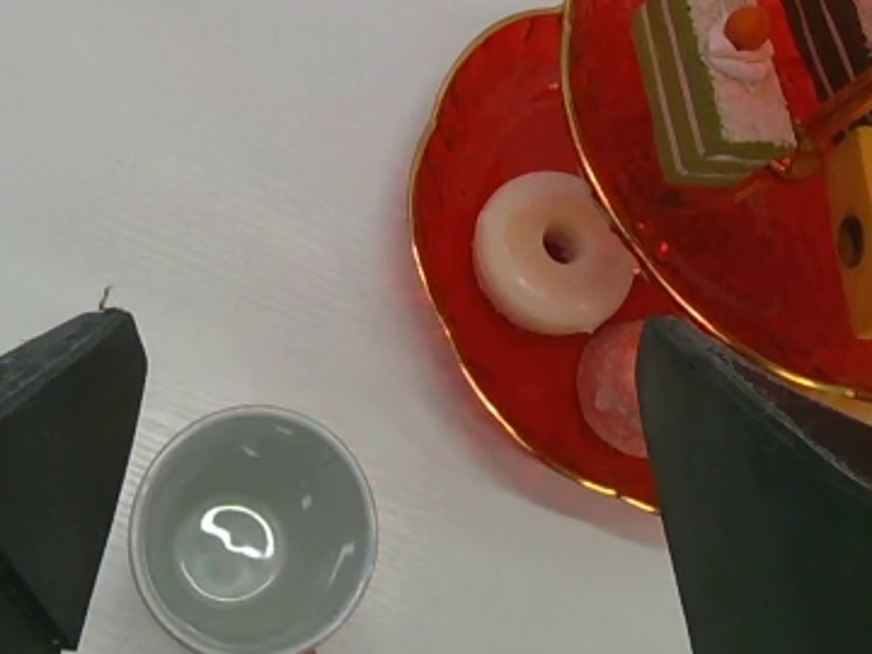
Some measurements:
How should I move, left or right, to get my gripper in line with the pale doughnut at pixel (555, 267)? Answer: right
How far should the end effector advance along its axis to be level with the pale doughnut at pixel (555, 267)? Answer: 147 mm
